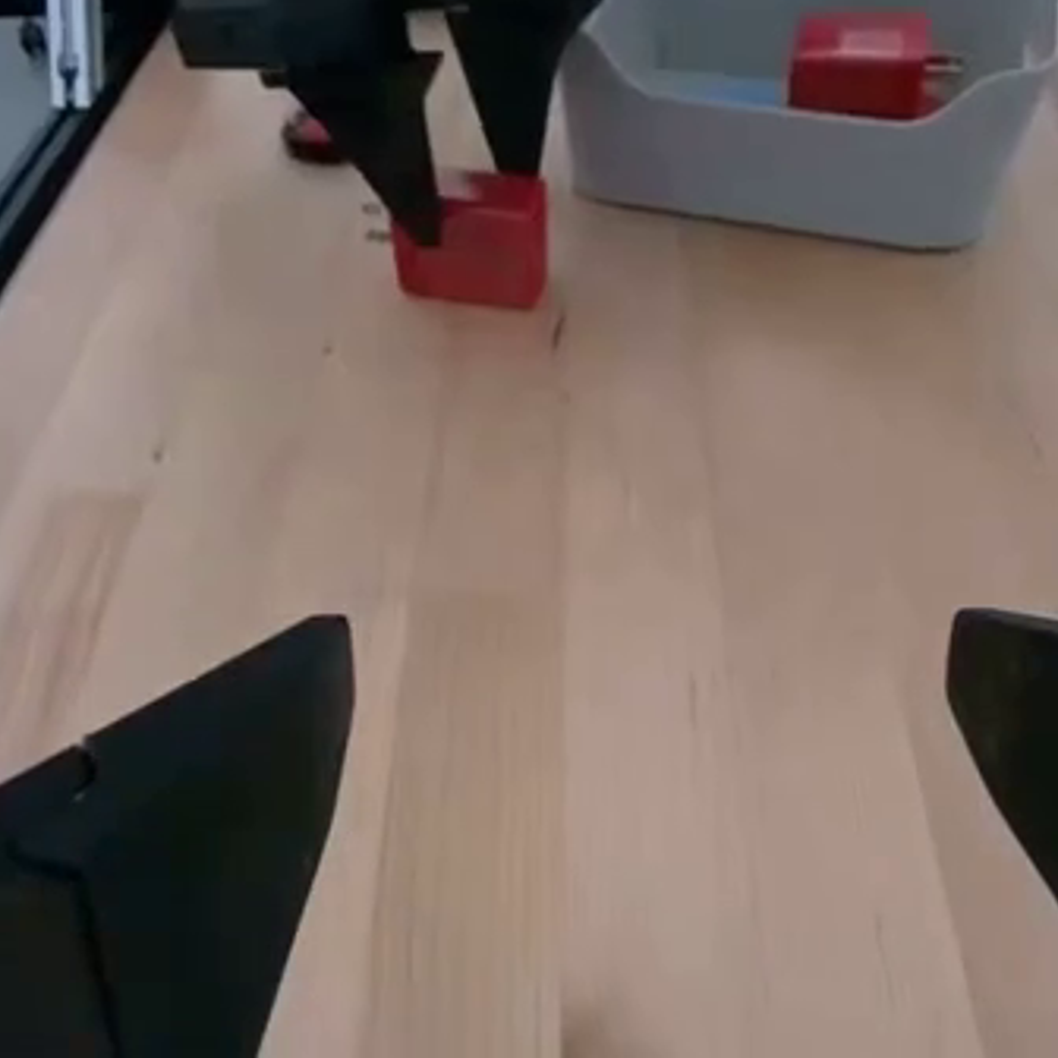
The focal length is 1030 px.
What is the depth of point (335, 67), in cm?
32.2
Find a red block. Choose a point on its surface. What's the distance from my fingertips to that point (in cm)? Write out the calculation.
Where the fingertips would meet: pixel (667, 664), depth ≈ 10.9 cm
Red block: pixel (486, 266), depth ≈ 39.4 cm
Ahead = object depth - fingertip depth = 39.4 - 10.9 = 28.5 cm
Right of the fingertips ≈ -4.2 cm
Down from the fingertips ≈ -10.4 cm
Straight-line distance = sqrt(ahead^2 + right^2 + down^2) = sqrt(28.5^2 + (-4.2)^2 + (-10.4)^2) = 30.6 cm
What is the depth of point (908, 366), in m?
0.378
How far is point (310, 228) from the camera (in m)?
0.445
